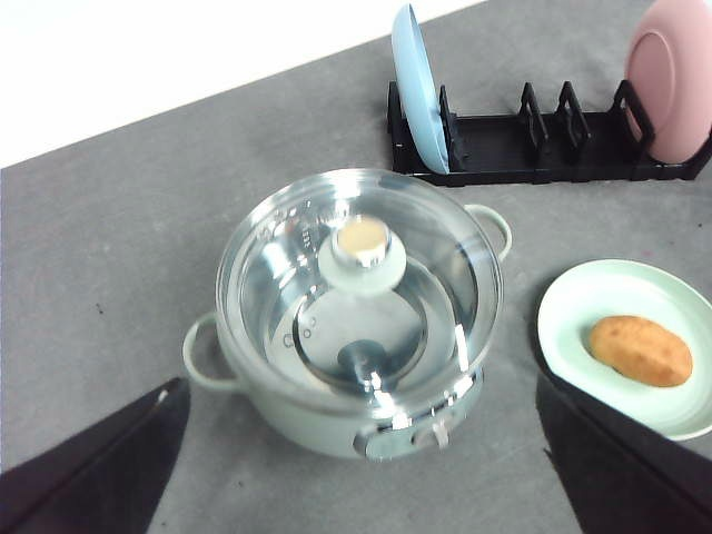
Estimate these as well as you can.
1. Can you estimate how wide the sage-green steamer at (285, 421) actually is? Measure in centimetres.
About 24 cm.
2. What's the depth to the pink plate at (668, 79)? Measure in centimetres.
That's 59 cm.
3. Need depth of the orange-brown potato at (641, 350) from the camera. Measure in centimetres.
49 cm.
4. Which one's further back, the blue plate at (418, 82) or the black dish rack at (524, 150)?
The more distant is the black dish rack.
